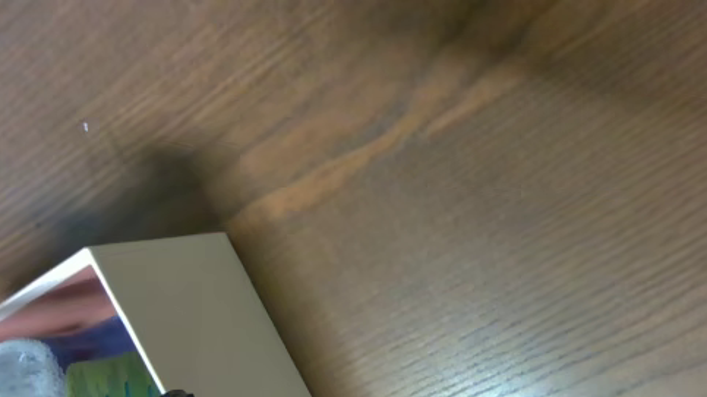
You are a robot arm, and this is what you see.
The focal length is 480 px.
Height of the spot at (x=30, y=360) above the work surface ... 3.9in
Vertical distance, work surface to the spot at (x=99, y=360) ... 3.0in
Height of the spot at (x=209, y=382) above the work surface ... 2.7in
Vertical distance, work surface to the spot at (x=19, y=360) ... 3.9in
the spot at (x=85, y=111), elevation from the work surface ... 0.0in
